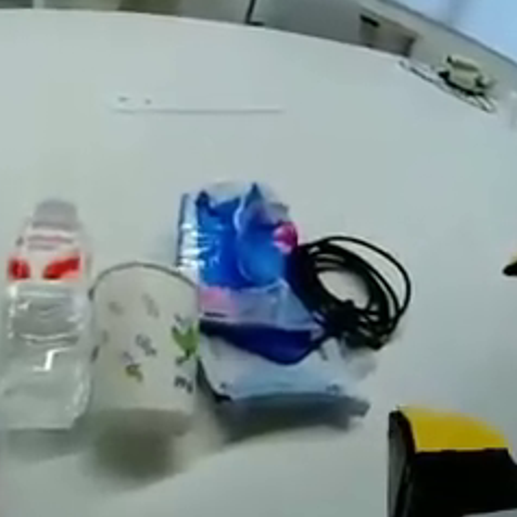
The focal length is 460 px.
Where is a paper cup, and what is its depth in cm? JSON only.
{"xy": [142, 303], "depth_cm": 23.4}
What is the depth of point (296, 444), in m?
0.250
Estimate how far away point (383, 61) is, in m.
1.419
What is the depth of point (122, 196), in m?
0.423
